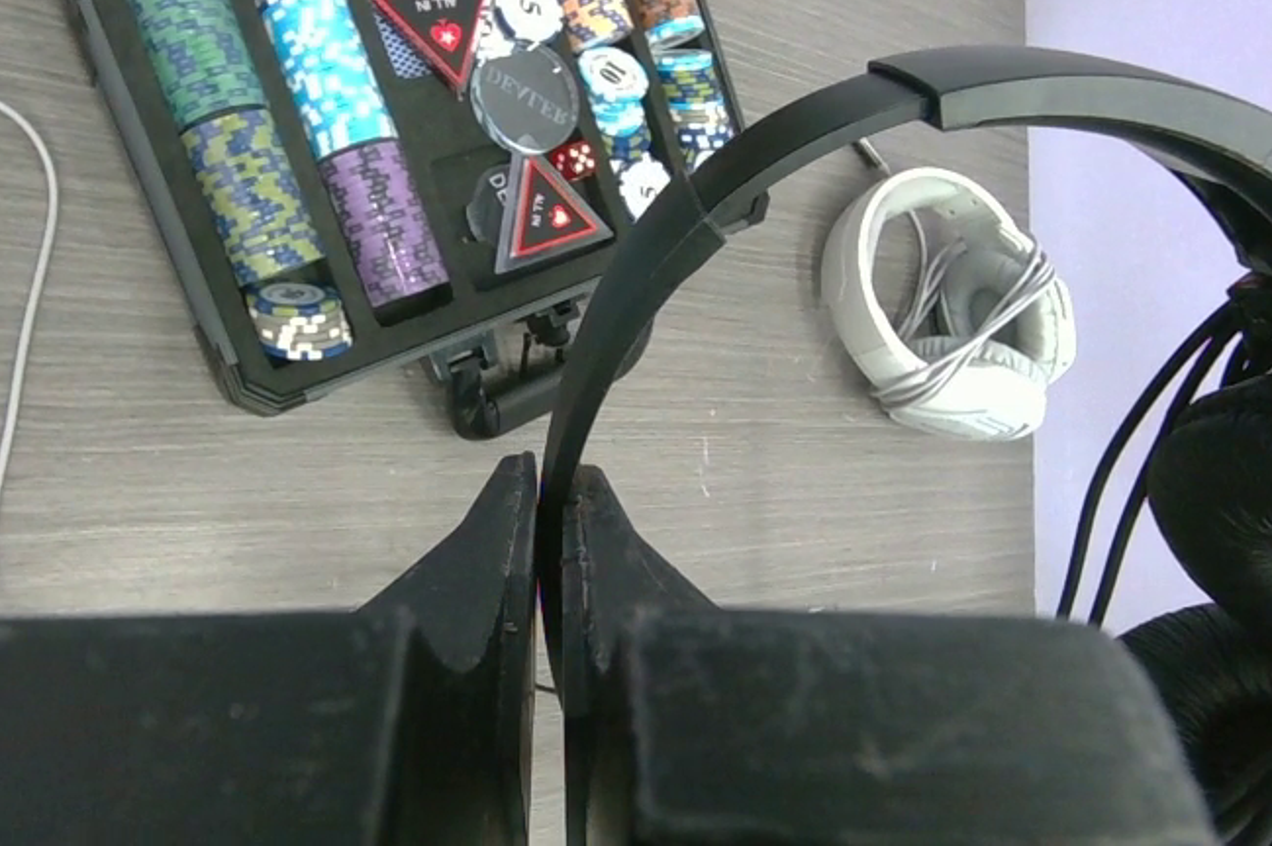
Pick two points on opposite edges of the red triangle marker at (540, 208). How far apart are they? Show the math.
True span ≈ 5.3 cm
Edges: (524, 157), (556, 256)
Span in pixels = √((556 − 524)² + (256 − 157)²) = 104 px
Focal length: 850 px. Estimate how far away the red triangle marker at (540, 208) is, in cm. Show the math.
Depth = focal length × true span / span in pixels = 850 × 5.3 / 104 = 43.3 cm
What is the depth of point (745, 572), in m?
0.56
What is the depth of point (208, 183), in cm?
34.6
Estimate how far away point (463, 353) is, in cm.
41.4
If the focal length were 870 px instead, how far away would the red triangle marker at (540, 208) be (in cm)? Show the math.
Depth = focal length × true span / span in pixels = 870 × 5.3 / 104 = 44.3 cm
